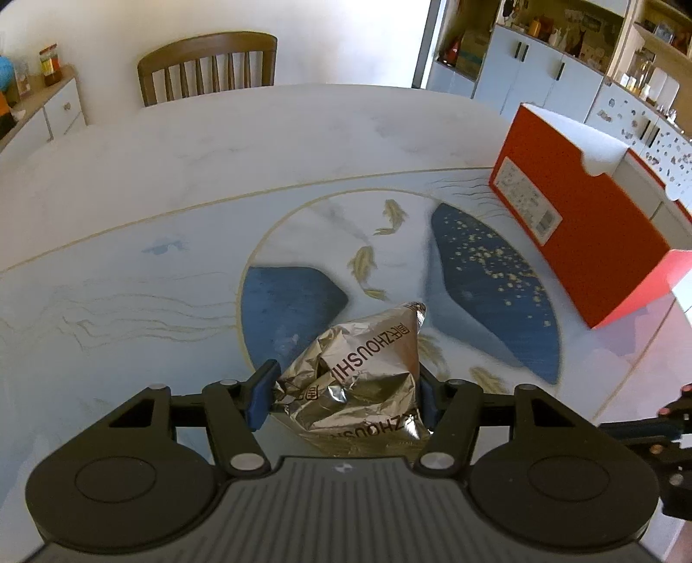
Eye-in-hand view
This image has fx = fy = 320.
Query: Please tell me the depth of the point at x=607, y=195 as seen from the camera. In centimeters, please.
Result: 18.6 cm.
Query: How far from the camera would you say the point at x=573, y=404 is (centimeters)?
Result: 18.0 cm.
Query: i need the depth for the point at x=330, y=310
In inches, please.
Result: 8.1 in.
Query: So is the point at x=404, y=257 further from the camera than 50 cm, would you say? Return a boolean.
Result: False
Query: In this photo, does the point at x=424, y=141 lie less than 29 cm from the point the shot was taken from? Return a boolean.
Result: False
